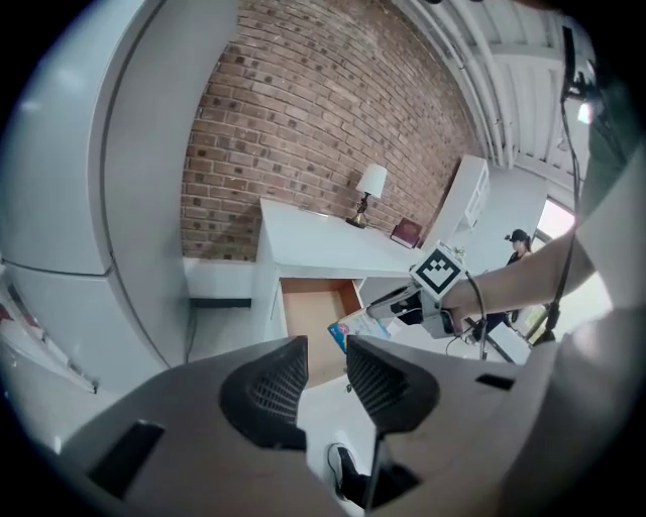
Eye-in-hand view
In this photo, of the drawer near <313, 310> and the packet near <352, 329>, the one closer to the camera is the packet.
In camera coordinates, pixel <233, 184> has a depth of 63.0 centimeters.
The camera depth at pixel <332, 191> is 87.9 centimeters.
Pixel <249, 187> appears at a camera distance of 67.3 centimeters.
Given pixel <320, 158> and pixel <393, 203>, the farther one from the lens is pixel <393, 203>.
